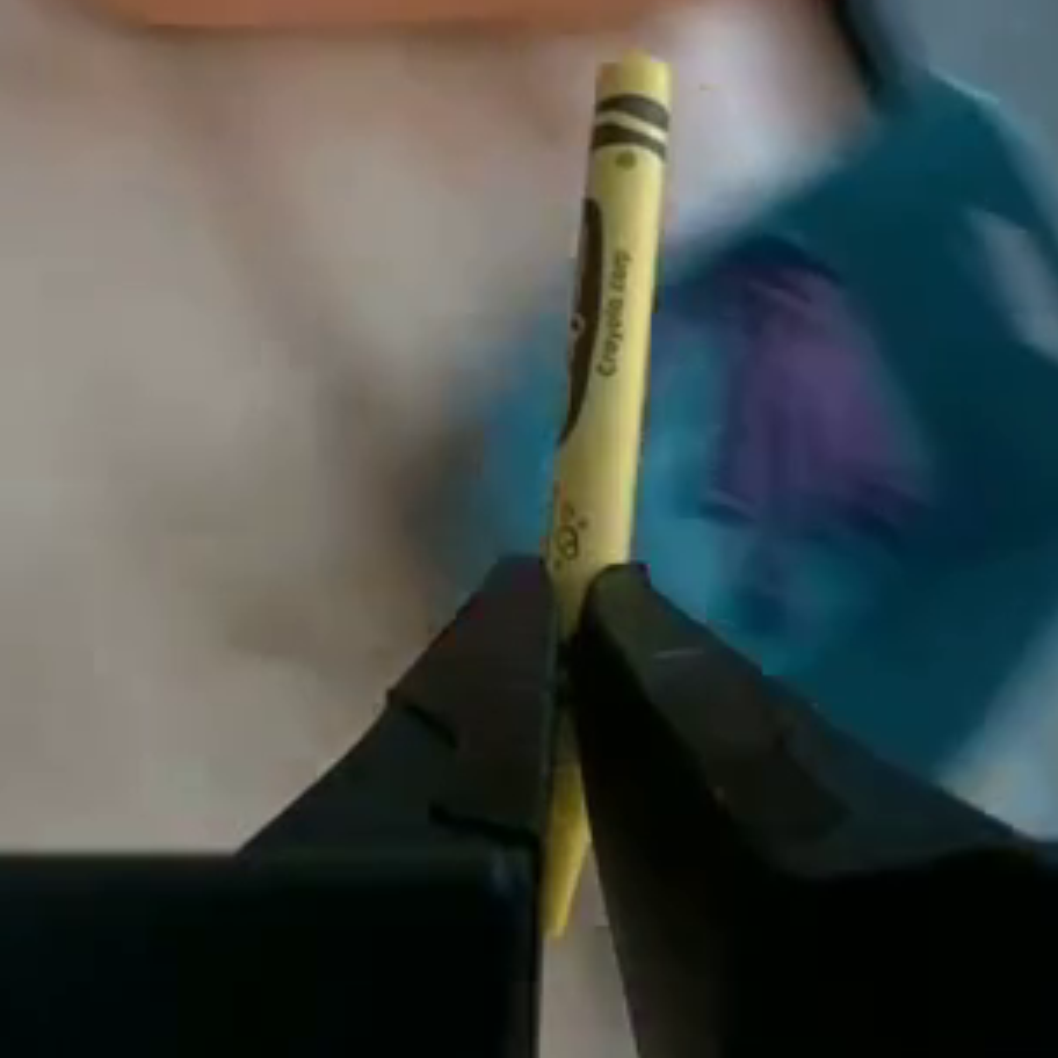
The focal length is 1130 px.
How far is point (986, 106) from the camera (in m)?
0.31
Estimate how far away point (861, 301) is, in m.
0.37
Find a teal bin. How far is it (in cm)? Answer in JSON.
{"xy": [906, 628], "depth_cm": 32.7}
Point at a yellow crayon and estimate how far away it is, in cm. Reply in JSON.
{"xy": [617, 241], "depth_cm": 10.7}
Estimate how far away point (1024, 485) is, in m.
0.35
